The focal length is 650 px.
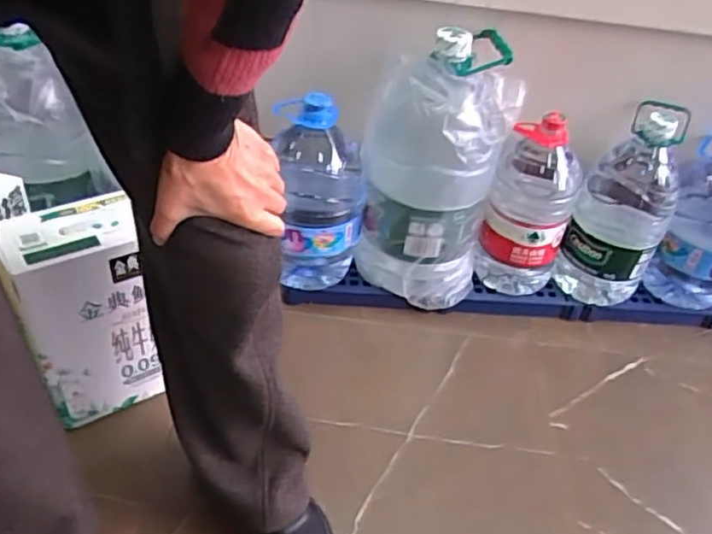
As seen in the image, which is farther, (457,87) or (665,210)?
(665,210)

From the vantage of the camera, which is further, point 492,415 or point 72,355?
point 492,415

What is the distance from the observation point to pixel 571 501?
917 mm

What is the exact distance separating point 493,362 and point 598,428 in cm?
20.8

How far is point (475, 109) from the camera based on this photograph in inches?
38.83

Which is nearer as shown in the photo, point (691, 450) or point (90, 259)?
point (90, 259)

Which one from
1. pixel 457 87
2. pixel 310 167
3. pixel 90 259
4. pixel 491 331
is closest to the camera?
pixel 90 259

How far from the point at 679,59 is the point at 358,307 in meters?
0.686

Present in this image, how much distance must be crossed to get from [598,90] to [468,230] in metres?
0.341

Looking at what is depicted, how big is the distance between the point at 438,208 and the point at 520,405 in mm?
353

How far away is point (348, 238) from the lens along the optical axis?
1.111 m

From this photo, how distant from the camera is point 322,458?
93.3cm

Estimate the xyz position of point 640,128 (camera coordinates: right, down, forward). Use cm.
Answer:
(45.5, -22.1, 104.2)

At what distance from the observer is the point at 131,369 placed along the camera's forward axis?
95.9 centimetres

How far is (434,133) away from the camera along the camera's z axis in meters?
0.972

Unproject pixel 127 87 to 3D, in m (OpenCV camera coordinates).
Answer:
(-0.163, -0.128, 0.476)

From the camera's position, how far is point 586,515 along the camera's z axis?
89.8 centimetres

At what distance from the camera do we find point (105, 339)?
0.907 meters

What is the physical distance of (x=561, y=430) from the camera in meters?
1.029

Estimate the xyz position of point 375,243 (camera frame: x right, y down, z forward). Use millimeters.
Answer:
(34, -41, 1137)

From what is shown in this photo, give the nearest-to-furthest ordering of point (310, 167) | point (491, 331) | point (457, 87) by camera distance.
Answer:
point (457, 87) → point (310, 167) → point (491, 331)

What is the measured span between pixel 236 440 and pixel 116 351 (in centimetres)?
26.0

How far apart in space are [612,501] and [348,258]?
1.899 feet
